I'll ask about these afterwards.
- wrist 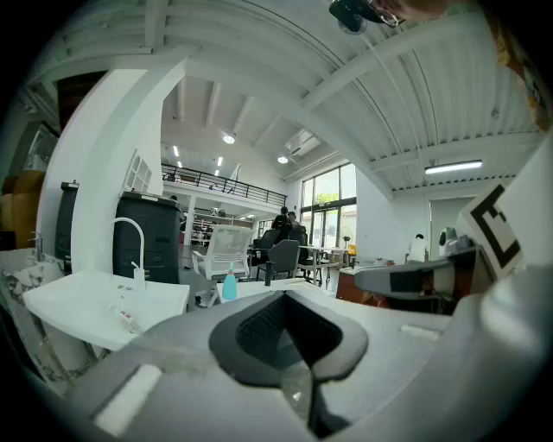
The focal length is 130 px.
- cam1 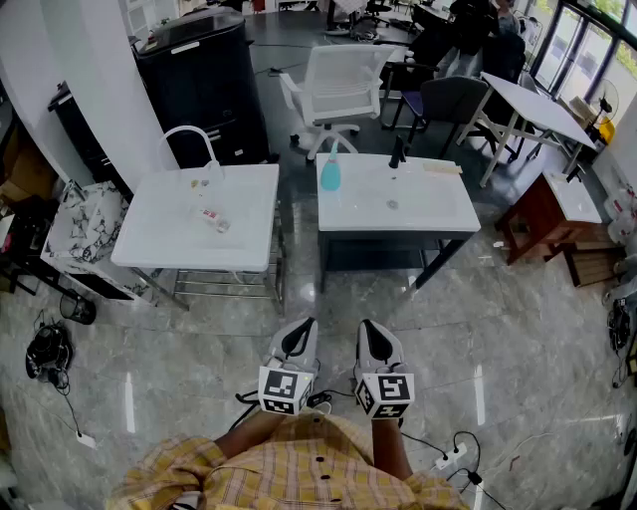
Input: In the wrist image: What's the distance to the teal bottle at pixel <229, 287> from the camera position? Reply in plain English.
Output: The teal bottle at pixel <229, 287> sits 2.0 feet from the camera.
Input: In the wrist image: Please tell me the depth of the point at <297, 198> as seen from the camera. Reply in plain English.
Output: The z-distance from the camera to the point at <297, 198> is 21.5 feet.
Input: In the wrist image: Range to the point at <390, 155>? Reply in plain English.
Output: The point at <390, 155> appears at a camera distance of 6.1 feet.
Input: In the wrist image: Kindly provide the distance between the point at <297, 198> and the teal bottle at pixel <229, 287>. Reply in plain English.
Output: The 3D distance between the point at <297, 198> and the teal bottle at pixel <229, 287> comes to 20.6 feet.
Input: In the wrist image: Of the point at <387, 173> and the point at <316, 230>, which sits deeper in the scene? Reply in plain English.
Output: Of the point at <387, 173> and the point at <316, 230>, the one sitting further away is the point at <316, 230>.
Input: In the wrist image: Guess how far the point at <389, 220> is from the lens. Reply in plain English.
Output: Measured from the camera, the point at <389, 220> is 10.8 feet away.
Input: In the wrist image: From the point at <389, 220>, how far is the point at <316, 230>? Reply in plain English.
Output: The distance of the point at <389, 220> from the point at <316, 230> is about 9.9 feet.
